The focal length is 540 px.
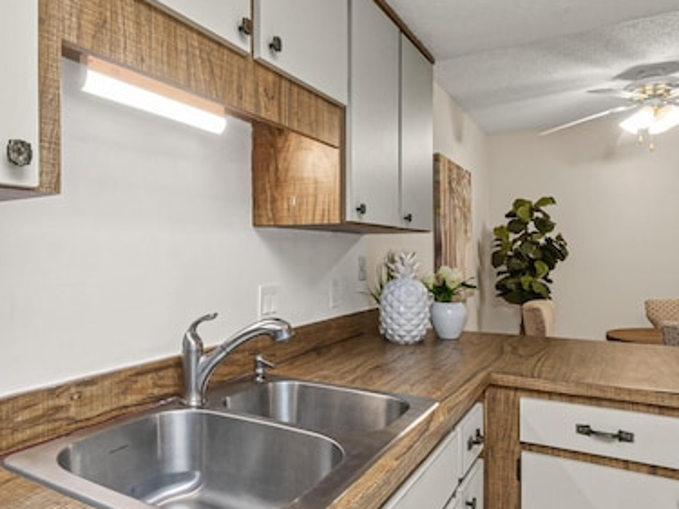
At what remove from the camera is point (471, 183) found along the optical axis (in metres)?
4.46

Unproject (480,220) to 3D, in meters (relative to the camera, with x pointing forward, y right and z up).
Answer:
(5.03, 1.21, 0.30)

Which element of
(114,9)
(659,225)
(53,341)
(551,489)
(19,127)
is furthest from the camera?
(659,225)

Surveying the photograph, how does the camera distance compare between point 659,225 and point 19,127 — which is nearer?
point 19,127

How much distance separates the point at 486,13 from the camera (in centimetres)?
207

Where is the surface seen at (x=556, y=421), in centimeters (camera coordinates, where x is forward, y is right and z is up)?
(169, 62, -49)

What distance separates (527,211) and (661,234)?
1158 millimetres

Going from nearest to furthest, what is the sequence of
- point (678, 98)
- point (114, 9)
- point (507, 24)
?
point (114, 9)
point (507, 24)
point (678, 98)

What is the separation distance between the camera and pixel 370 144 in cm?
170

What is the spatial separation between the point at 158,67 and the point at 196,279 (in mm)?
627

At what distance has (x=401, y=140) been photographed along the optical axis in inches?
76.9

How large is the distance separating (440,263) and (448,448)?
216 cm

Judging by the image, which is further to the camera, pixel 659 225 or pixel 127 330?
pixel 659 225

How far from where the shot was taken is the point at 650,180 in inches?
194

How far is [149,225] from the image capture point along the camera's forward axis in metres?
1.22

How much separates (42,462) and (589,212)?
16.6 feet

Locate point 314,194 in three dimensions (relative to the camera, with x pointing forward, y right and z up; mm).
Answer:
(1555, -82, 172)

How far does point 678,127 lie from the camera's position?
483cm

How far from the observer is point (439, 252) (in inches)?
134

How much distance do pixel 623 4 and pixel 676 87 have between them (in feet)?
6.15

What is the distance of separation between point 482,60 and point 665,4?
1.11 m

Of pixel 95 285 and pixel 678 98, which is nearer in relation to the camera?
pixel 95 285

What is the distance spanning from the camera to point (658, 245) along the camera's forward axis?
4886mm
